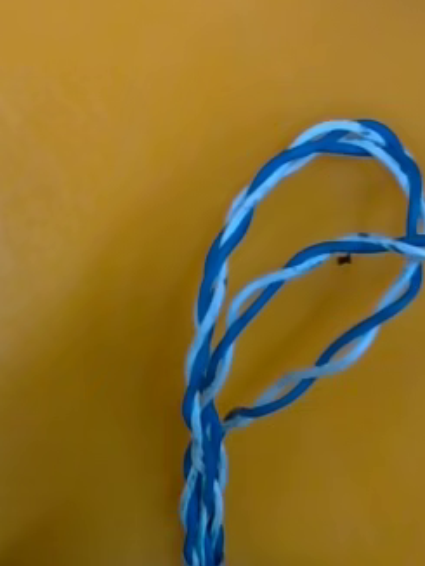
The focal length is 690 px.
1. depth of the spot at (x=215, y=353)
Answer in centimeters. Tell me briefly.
The spot at (x=215, y=353) sits about 9.0 cm away.
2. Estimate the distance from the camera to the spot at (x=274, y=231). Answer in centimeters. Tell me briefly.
Somewhere near 8.6 cm.
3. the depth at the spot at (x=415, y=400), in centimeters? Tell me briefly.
9.5 cm.
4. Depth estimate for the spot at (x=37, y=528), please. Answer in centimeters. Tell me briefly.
9.7 cm, roughly.
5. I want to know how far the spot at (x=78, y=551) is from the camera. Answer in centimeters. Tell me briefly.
Roughly 9.9 cm from the viewpoint.
